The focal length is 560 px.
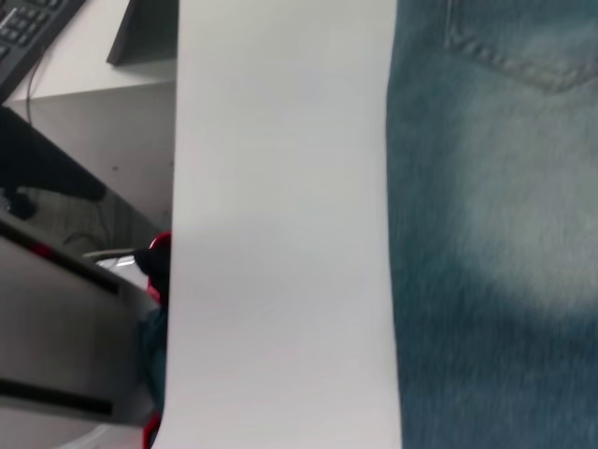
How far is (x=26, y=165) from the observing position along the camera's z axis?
0.762 meters

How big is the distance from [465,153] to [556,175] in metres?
0.045

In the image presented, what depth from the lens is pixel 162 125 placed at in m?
0.745

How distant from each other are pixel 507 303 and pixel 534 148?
84 millimetres

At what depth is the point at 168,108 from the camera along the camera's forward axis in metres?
0.715

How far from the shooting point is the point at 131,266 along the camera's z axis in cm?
82.8

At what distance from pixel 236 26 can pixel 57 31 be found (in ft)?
1.546

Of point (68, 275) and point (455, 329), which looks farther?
point (68, 275)

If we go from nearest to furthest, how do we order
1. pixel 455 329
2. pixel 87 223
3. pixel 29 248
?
pixel 455 329 → pixel 29 248 → pixel 87 223

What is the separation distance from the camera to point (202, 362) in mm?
299

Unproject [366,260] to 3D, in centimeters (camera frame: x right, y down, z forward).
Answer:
(3.2, 1.8, 29.6)

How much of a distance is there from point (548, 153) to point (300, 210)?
13.2 centimetres

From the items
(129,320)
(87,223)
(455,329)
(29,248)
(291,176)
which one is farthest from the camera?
(87,223)

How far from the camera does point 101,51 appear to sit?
714 millimetres

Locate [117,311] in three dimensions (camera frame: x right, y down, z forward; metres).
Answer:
(-0.228, 0.102, 0.691)

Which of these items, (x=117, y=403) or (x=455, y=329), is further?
(x=117, y=403)

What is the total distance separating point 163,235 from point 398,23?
0.517m

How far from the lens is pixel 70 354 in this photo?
59.9 cm

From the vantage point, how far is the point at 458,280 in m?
0.276

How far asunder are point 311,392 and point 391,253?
3.16 inches

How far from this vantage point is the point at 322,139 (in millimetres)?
333

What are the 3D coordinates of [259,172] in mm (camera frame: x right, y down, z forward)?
(-27, -32, 336)

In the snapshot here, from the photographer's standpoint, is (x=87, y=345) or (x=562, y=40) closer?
(x=562, y=40)
